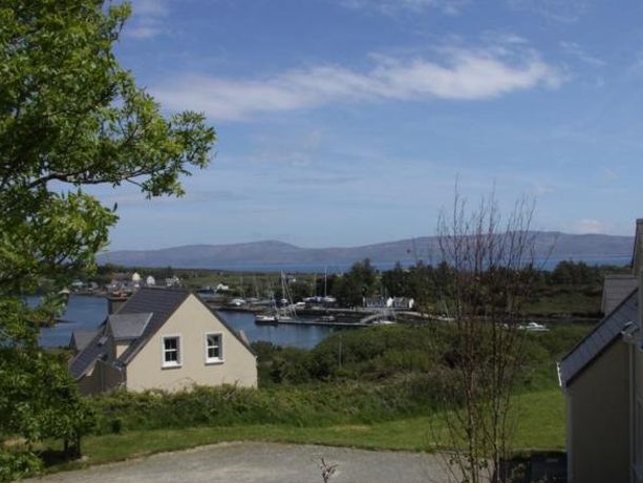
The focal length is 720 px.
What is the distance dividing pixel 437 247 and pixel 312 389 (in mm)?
16482

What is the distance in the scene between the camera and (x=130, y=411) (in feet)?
68.7

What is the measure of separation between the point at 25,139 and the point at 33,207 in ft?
1.69

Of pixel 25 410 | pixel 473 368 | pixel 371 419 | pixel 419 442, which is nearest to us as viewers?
pixel 25 410

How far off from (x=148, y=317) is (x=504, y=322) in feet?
83.5

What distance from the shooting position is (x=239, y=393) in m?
22.2

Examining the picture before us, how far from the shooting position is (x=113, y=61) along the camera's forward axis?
5.63 m

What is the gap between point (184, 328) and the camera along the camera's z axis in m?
30.6

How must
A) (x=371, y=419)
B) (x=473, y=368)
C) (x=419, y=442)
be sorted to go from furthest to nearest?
1. (x=371, y=419)
2. (x=419, y=442)
3. (x=473, y=368)

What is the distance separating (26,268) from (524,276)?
18.5ft

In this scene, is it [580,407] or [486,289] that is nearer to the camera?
[486,289]

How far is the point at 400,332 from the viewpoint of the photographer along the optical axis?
43.5m

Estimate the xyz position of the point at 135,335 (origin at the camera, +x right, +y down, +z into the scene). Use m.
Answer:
(-7.95, 4.02, 30.65)

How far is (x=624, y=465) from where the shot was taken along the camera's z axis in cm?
1228

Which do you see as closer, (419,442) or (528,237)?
(528,237)

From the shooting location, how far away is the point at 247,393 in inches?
878

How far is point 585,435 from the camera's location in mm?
12480

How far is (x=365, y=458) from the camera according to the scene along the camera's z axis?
1689 centimetres

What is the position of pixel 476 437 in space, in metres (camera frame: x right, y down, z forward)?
(1.68, 2.12, 7.80)

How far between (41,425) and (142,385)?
24.0 m

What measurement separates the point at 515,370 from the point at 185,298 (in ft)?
78.3

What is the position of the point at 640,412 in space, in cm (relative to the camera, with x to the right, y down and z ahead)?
(477, 255, 1082)

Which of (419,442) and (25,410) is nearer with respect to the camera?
(25,410)
